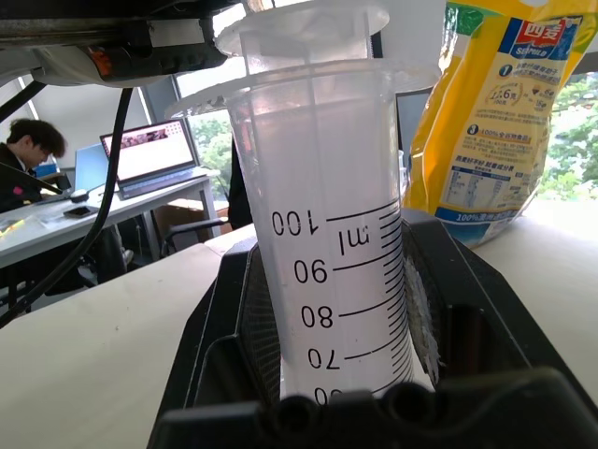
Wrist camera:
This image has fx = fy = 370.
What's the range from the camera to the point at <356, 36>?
72 millimetres
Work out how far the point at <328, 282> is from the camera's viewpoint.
74 millimetres
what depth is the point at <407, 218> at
86 millimetres
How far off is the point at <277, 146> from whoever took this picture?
70 millimetres
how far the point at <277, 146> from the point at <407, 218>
36 millimetres
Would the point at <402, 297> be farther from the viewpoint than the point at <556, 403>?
Yes
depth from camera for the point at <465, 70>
298 millimetres
